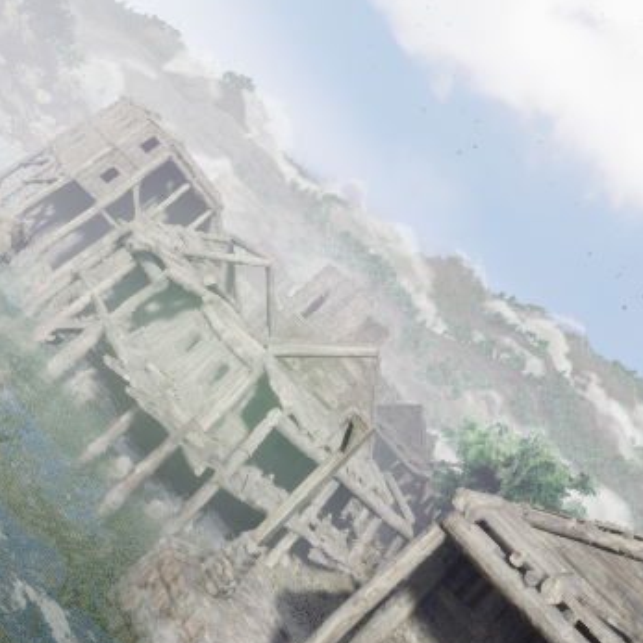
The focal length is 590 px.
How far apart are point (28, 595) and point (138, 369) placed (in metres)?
8.61

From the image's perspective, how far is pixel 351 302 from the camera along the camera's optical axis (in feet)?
134

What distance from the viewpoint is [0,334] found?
69.1 feet

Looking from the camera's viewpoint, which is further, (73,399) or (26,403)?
(73,399)

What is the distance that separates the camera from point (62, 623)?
12268mm

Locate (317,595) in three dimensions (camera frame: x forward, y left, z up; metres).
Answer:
(22.74, -0.05, -9.24)

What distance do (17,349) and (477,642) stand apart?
16047 mm

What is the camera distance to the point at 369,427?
48.0 ft

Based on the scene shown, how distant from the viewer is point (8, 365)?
18218mm

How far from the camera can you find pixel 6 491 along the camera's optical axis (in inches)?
558

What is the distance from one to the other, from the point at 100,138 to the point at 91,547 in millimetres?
26943

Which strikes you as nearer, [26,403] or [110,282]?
[26,403]

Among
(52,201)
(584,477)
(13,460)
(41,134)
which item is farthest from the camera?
(41,134)

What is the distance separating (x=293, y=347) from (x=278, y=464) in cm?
465

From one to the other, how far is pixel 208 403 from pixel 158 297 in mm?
6722

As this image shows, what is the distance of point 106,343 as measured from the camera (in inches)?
949

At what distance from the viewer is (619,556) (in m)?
13.1

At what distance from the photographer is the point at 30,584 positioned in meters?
12.4

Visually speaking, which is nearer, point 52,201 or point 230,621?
point 230,621

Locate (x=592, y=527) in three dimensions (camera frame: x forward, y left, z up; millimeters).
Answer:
(13263, -5930, -4336)

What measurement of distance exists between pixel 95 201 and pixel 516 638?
32089 mm

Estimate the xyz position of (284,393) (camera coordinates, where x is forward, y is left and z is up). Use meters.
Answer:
(19.62, 1.06, -2.08)

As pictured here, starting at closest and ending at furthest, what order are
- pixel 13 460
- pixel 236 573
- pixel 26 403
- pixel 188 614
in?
1. pixel 188 614
2. pixel 236 573
3. pixel 13 460
4. pixel 26 403
